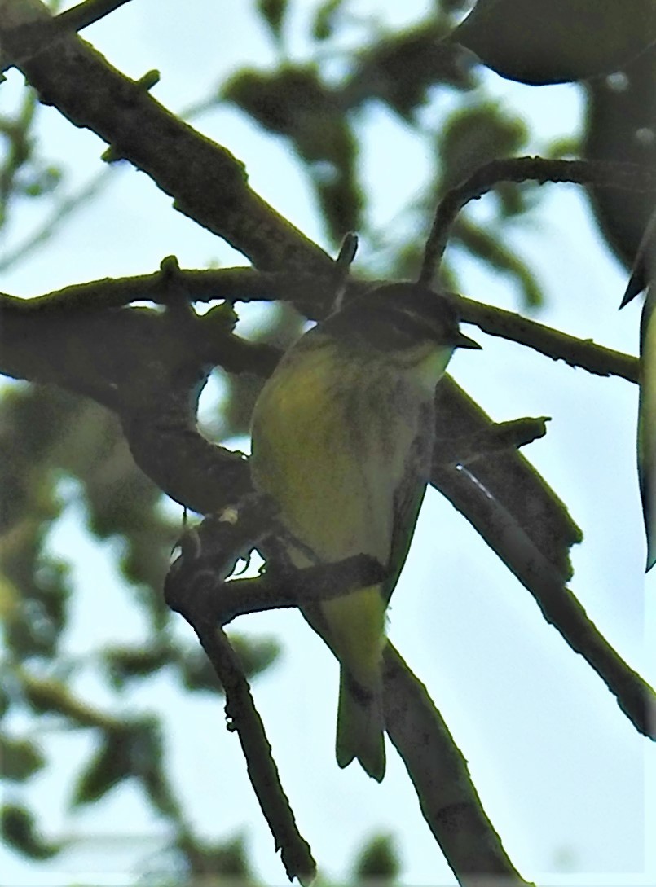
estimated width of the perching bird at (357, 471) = 4.5 centimetres
